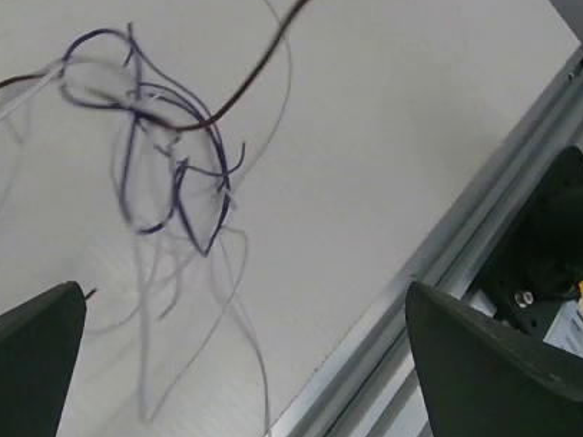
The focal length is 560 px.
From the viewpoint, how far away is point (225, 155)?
36.1 cm

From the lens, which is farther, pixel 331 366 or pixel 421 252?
pixel 421 252

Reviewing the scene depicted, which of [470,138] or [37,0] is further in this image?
[470,138]

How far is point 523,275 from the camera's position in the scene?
0.45 m

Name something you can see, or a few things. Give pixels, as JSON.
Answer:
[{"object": "knotted cables", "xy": [152, 152]}]

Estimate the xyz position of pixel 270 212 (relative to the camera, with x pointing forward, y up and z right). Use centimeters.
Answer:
(36.4, 0.3, -1.7)

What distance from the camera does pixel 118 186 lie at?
316 millimetres

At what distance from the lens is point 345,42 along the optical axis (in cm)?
45.1

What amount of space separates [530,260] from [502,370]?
38.7cm

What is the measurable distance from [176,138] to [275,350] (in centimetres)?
14.4

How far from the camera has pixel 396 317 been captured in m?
0.39

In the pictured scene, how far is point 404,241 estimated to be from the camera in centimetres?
41.7

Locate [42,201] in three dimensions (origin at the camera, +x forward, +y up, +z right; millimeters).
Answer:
(291, 9, -137)

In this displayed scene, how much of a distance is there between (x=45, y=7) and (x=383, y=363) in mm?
310

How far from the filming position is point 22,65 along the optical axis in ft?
1.01

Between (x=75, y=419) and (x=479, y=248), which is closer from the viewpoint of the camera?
(x=75, y=419)

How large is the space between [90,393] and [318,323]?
14.7 centimetres

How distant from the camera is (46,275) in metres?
0.28
